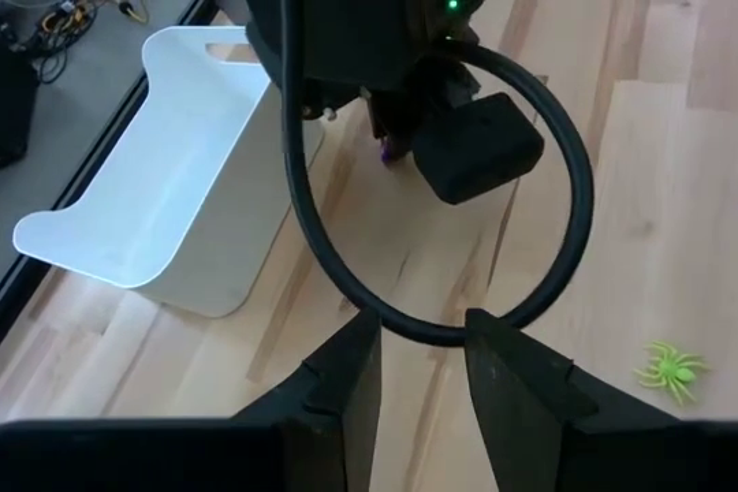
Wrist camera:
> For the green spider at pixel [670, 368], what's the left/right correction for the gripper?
Something like 13.3cm right.
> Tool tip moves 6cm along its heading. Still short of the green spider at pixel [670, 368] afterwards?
Yes.
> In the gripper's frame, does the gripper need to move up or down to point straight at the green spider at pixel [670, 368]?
It's down in the gripper's frame.
